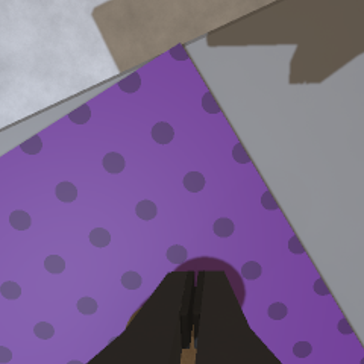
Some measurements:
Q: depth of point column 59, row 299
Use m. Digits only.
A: 0.270
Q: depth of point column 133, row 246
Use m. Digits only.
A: 0.256
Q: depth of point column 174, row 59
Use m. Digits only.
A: 0.225
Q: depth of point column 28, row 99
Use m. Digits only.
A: 0.913
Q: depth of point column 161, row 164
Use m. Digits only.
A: 0.241
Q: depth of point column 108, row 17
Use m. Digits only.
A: 0.853
